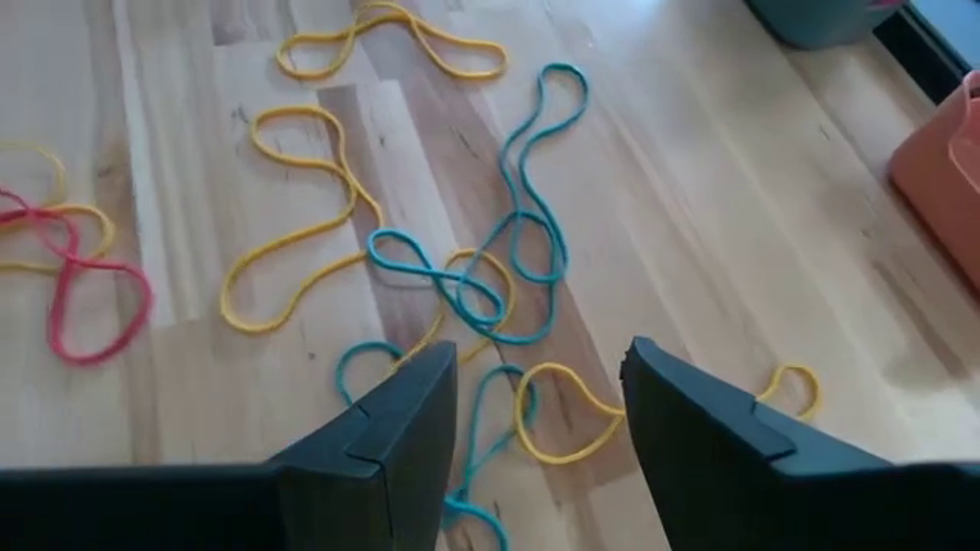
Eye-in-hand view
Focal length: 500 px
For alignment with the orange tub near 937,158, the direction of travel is right.
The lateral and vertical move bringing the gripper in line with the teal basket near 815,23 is 198 mm right and 97 mm up.
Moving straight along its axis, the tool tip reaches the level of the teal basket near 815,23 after 269 mm.
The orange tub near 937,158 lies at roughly 273 mm from the camera.
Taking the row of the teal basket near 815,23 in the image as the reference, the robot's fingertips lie below it.
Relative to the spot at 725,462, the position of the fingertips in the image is higher.
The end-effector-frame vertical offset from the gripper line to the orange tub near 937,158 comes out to 20 mm up.
